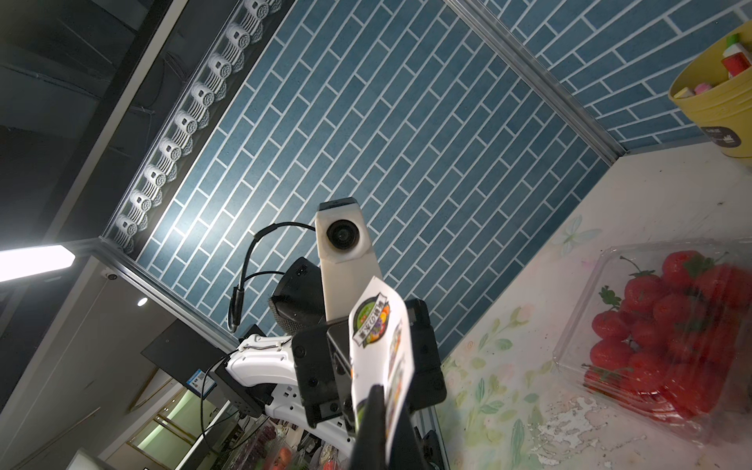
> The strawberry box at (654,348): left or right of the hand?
right
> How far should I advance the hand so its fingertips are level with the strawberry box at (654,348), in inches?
approx. 6.1 in
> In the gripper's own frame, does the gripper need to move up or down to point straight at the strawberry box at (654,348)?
down
